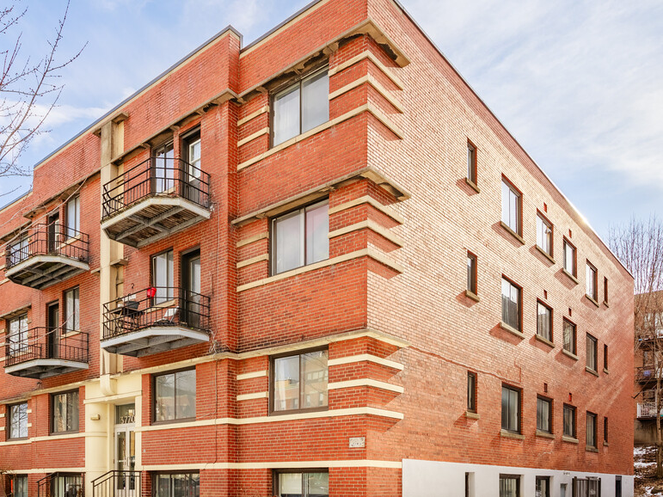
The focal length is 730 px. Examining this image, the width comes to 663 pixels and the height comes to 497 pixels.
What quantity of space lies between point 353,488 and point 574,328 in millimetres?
16616

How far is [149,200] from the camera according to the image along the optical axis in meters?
17.5

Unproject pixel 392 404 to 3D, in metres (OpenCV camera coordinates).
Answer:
(1.28, 3.28, 15.50)

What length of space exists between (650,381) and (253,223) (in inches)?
1440

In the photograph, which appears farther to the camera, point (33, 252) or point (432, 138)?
point (33, 252)

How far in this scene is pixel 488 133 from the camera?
22.2 m

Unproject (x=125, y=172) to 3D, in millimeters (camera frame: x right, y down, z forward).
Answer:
(-5662, -2089, 20019)

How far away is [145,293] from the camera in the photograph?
19710mm

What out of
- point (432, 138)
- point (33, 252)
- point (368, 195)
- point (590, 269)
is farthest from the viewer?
point (590, 269)

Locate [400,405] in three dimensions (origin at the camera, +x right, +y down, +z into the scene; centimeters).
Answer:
(148, 337, 1582)

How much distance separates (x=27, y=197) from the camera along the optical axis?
25801 millimetres

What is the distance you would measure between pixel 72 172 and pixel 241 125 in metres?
8.26

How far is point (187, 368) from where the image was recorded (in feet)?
59.1

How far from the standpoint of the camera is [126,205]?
65.1 feet

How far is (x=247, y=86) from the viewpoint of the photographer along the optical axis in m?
18.3

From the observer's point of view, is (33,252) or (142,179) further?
(33,252)

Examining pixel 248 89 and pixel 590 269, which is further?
pixel 590 269

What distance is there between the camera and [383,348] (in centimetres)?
1532

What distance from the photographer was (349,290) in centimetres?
1529

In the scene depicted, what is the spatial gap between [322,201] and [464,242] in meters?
5.04

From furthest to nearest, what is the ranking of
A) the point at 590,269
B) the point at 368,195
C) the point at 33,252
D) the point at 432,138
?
1. the point at 590,269
2. the point at 33,252
3. the point at 432,138
4. the point at 368,195

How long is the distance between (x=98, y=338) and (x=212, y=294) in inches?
227

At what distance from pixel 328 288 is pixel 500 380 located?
7.95 meters
